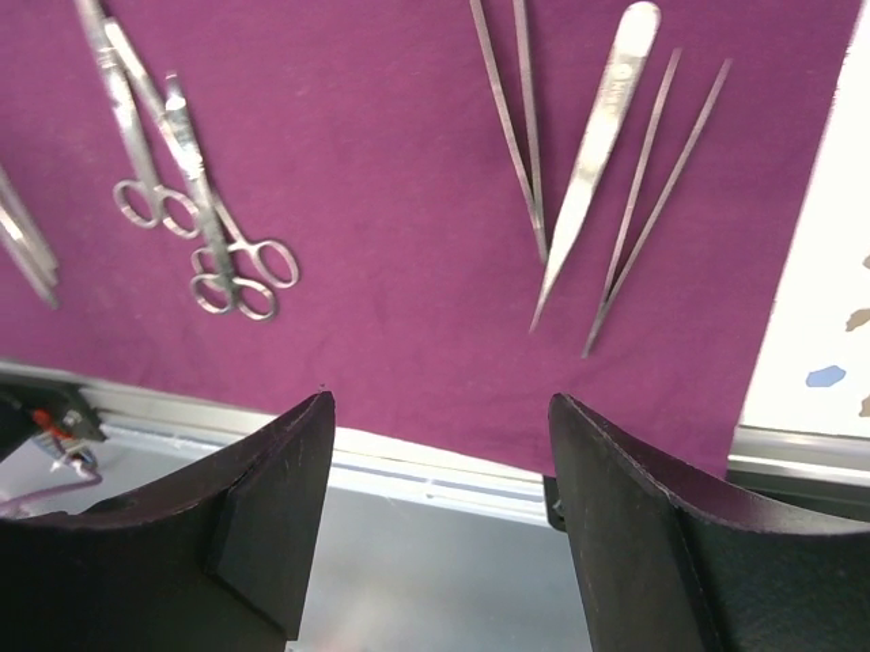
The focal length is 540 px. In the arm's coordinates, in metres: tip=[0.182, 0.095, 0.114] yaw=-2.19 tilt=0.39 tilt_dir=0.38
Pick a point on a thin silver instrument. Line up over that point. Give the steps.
Thin silver instrument: at (639, 26)
Spot straight below the gripper: (524, 231)
Offset right in the picture ≈ 0.032 m
Offset up in the picture ≈ 0.079 m
Picture right, in the arm's axes = (cos(yaw), sin(yaw)) = (cos(-2.19), sin(-2.19)) = (-0.580, -0.814)
Picture up, in the arm's axes = (-sin(yaw), cos(yaw)) = (0.814, -0.580)
Move = offset right × picture right + offset up × picture up = 0.032 × (-0.580, -0.814) + 0.079 × (0.814, -0.580) = (0.046, -0.072) m
Goal = tip + move = (0.182, 0.095) + (0.046, -0.072) = (0.228, 0.023) m
Distance to move = √(0.046² + (-0.072)²) = 0.085 m
Already lined up (within 0.02 m)? 0.085 ≥ 0.02, so no
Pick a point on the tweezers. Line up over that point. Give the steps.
Tweezers: at (530, 177)
Spot straight below the gripper: (524, 231)
Offset right in the picture ≈ 0.001 m
Offset up in the picture ≈ 0.024 m
Picture right, in the arm's axes = (cos(yaw), sin(yaw)) = (cos(-2.19), sin(-2.19)) = (-0.580, -0.814)
Picture up, in the arm's axes = (-sin(yaw), cos(yaw)) = (0.814, -0.580)
Move = offset right × picture right + offset up × picture up = 0.001 × (-0.580, -0.814) + 0.024 × (0.814, -0.580) = (0.019, -0.015) m
Goal = tip + move = (0.182, 0.095) + (0.019, -0.015) = (0.201, 0.080) m
Distance to move = √(0.019² + (-0.015)²) = 0.024 m
Already lined up (within 0.02 m)? 0.024 ≥ 0.02, so no
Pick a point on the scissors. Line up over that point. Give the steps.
Scissors: at (146, 184)
Spot straight below the gripper: (524, 231)
Offset right in the picture ≈ -0.202 m
Offset up in the picture ≈ -0.004 m
Picture right, in the arm's axes = (cos(yaw), sin(yaw)) = (cos(-2.19), sin(-2.19)) = (-0.580, -0.814)
Picture up, in the arm's axes = (-sin(yaw), cos(yaw)) = (0.814, -0.580)
Move = offset right × picture right + offset up × picture up = -0.202 × (-0.580, -0.814) + (-0.004) × (0.814, -0.580) = (0.114, 0.167) m
Goal = tip + move = (0.182, 0.095) + (0.114, 0.167) = (0.296, 0.262) m
Distance to move = √(0.114² + 0.167²) = 0.202 m
Already lined up (within 0.02 m)? 0.202 ≥ 0.02, so no
